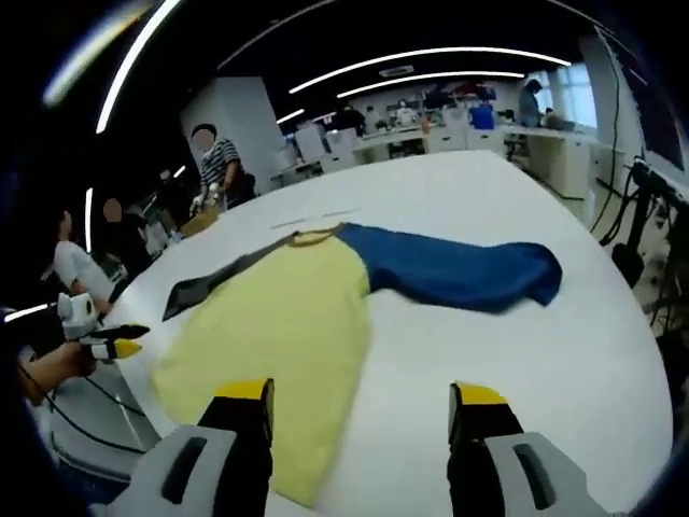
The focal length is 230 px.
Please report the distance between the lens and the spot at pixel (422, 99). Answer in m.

3.87

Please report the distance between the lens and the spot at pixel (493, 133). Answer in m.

1.58

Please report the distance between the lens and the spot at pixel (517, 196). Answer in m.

0.36

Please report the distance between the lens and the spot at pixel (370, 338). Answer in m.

0.22

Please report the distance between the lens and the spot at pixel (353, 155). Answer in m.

2.21

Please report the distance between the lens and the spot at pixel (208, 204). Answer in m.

1.39

